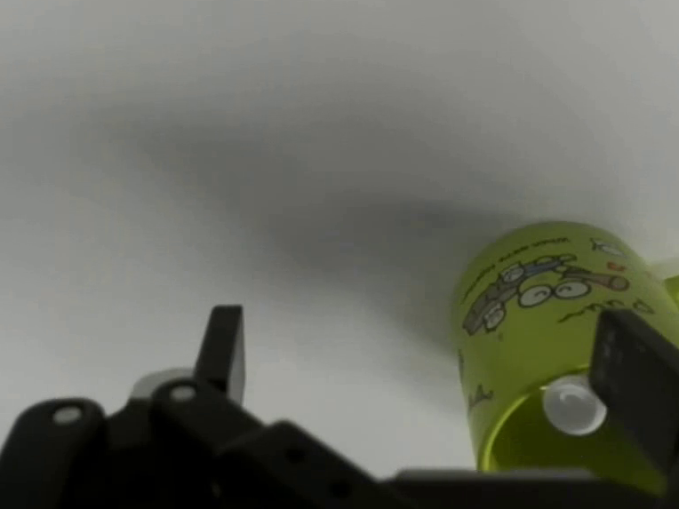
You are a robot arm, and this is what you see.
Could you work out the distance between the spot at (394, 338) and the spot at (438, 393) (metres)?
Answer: 0.037
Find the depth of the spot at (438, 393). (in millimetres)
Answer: 305
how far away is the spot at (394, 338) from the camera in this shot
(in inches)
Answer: 11.5
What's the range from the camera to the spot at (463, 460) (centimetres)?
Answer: 32.2
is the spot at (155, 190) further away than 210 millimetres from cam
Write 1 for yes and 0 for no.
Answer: 1
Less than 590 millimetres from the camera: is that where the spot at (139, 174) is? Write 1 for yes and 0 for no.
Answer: 1
